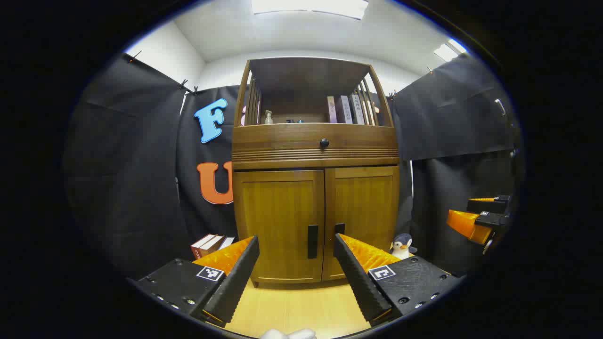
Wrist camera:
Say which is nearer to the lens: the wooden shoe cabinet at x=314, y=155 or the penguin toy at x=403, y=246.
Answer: The wooden shoe cabinet.
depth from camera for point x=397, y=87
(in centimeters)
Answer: 103.3 cm.
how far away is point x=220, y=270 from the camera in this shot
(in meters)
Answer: 0.071 m.
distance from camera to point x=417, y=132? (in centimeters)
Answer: 84.7 cm.
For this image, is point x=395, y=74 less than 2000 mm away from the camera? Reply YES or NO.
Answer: YES.
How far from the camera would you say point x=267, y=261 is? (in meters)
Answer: 0.416 m.
